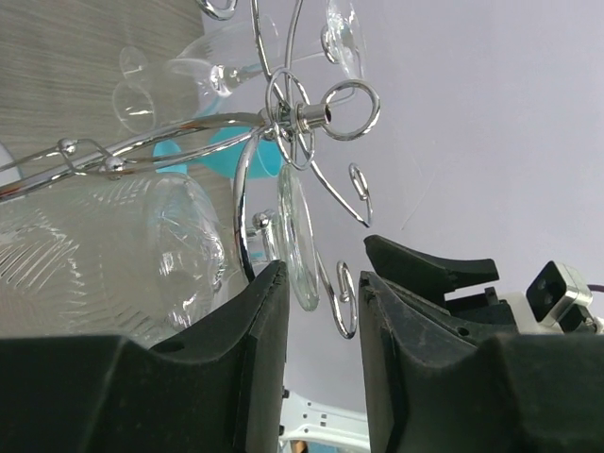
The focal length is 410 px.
Query: Identify the one closer to the camera: pixel 34,58 or pixel 588,79.
A: pixel 34,58 B: pixel 588,79
Result: A: pixel 34,58
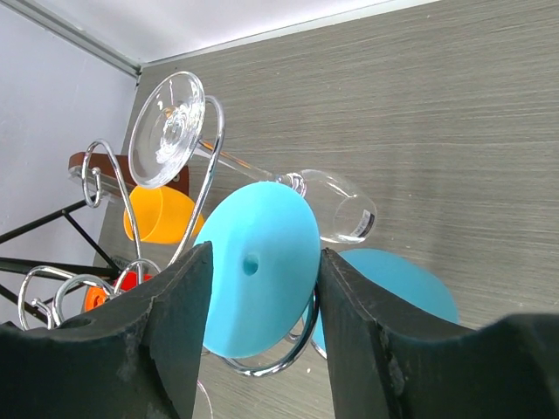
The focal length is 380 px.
Query: Identify the one closer to the camera: pixel 290,133 or pixel 182,178.
A: pixel 182,178 B: pixel 290,133
Result: B: pixel 290,133
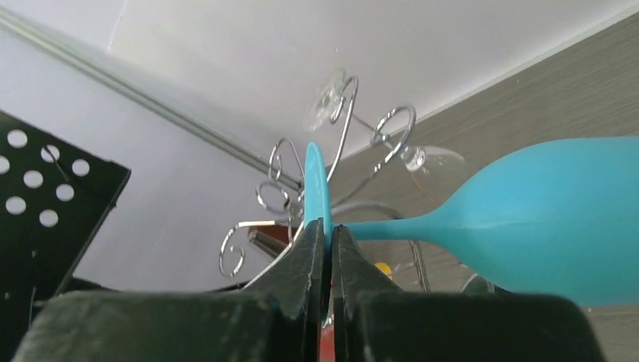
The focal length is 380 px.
Query: Identify the one closer to the camera: pixel 564,122 or pixel 231,210.
A: pixel 564,122 B: pixel 231,210
Result: A: pixel 564,122
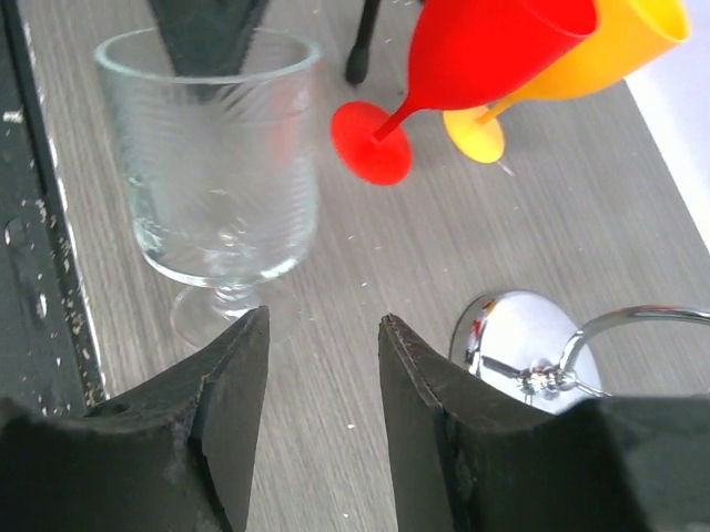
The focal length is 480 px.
Query: Identify the one closer to the camera: pixel 604,201 or pixel 69,288.
A: pixel 604,201 B: pixel 69,288
Result: B: pixel 69,288
